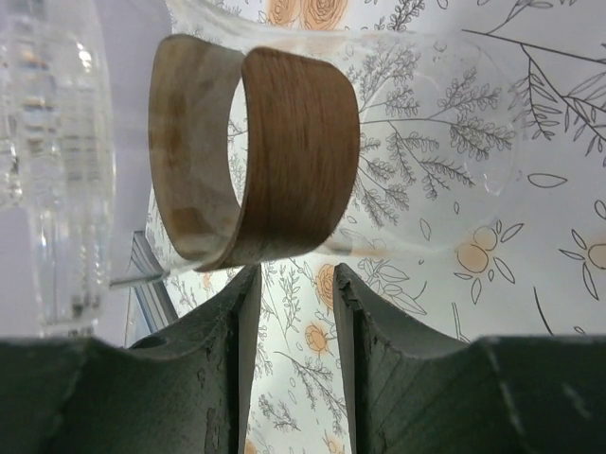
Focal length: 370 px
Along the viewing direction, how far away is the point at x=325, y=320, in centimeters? 22.3 centimeters.
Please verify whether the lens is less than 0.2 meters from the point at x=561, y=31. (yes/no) Yes.
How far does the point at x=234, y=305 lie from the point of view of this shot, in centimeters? 9.9 centimeters.
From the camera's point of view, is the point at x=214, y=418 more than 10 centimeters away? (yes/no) No.
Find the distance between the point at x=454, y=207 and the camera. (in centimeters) 15.1 centimeters.
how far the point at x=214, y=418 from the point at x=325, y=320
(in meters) 0.158 meters.
